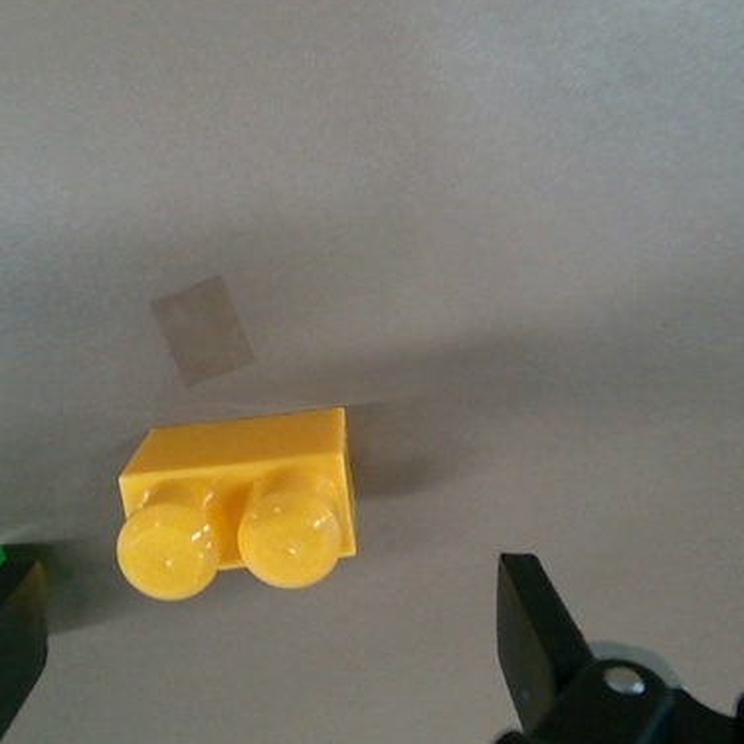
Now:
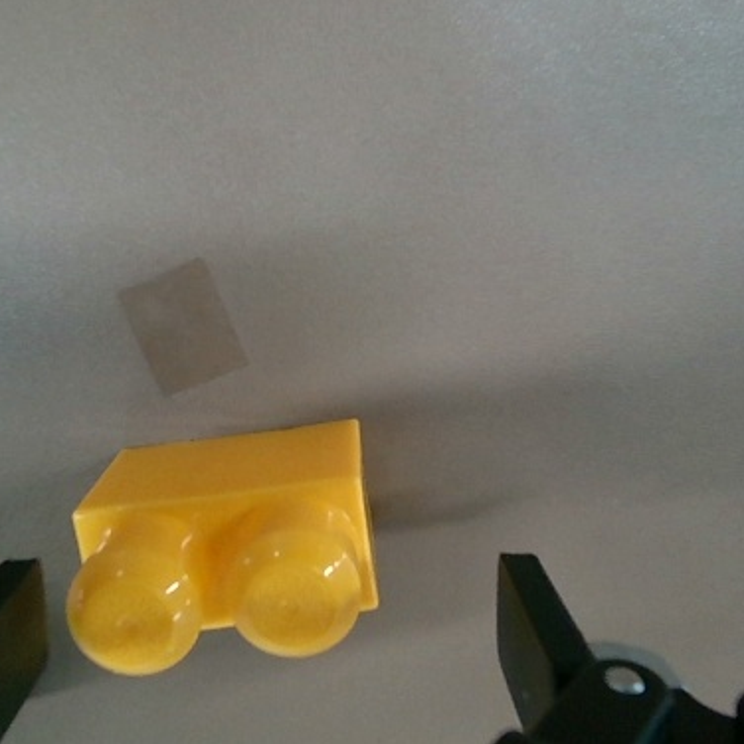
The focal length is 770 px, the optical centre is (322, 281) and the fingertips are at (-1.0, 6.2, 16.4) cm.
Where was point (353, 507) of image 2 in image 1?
[337, 477]
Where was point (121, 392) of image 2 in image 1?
[152, 382]
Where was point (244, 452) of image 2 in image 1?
[251, 432]
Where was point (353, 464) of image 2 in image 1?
[338, 442]
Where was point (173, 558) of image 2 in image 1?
[197, 512]
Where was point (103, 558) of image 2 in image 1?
[144, 512]
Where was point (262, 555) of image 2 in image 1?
[266, 512]
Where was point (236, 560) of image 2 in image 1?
[246, 515]
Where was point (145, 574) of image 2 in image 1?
[176, 524]
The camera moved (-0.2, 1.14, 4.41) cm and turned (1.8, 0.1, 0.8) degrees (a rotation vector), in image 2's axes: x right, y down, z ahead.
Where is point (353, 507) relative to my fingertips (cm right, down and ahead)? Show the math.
Match in image 1: (337, 477)
Lens distortion: small
Corrected for the turn = (337, 477) rotated by (-1.8, -0.1, -0.8) degrees = (339, 503)
Parallax in x = 339 - 353 = -14 px
Pixels from centre = 339 - 322 = 17 px
Depth = (focal length * move right - pixels from centre * move ahead) / parallax = (770 * (-0.2) - 17 * 4.41) / (-14) = (-154 - 74.97) / (-14) = -228.97 / (-14) = 16.4 cm
Right of the camera = (x - centre x) * depth / focal length = (353 - 322) * 16.4 / 770 = 0.7 cm
Down from the camera = (y - centre y) * depth / focal length = (507 - 281) * 16.4 / 770 = 4.8 cm
Offset = (right, down, depth) - fingertips = (0.7, 4.8, 16.4) - (-1.0, 6.2, 16.4) = (1.7, -1.4, 0.0) cm
Would the fingertips close on that exact spot? maybe
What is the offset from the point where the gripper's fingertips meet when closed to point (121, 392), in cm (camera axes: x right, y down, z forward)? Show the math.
Match in image 1: (152, 382)
Lens distortion: small
Corrected for the turn = (152, 382) rotated by (-1.8, -0.1, -0.8) degrees = (151, 409)
Parallax in x = 151 - 121 = 30 px
Pixels from centre = 151 - 322 = -171 px
Depth = (focal length * move right - pixels from centre * move ahead) / parallax = (770 * (-0.2) - (-171) * 4.41) / 30 = (-154 - (-754.11)) / 30 = 600.11 / 30 = 20.0 cm
Right of the camera = (x - centre x) * depth / focal length = (121 - 322) * 20.0 / 770 = -5.2 cm
Down from the camera = (y - centre y) * depth / focal length = (392 - 281) * 20.0 / 770 = 2.9 cm
Offset = (right, down, depth) - fingertips = (-5.2, 2.9, 20.0) - (-1.0, 6.2, 16.4) = (-4.2, -3.3, 3.6) cm
Would the fingertips close on that exact spot? no
